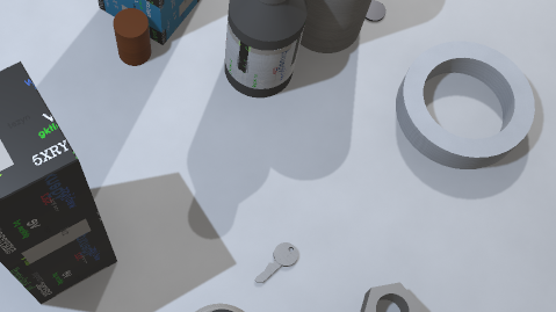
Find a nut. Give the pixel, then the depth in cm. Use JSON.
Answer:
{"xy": [401, 300], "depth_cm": 52.8}

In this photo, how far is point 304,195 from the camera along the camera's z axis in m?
0.57

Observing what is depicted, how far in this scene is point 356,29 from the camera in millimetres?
613

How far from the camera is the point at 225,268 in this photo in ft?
1.76

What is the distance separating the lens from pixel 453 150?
1.882ft

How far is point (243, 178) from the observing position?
0.57 meters

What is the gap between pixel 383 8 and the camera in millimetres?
651

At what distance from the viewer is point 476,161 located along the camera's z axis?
581mm

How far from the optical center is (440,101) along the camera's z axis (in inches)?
24.39

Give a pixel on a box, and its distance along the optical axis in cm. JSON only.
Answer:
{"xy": [16, 181], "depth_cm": 34.6}

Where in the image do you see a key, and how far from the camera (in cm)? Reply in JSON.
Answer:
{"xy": [279, 260], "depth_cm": 54.1}
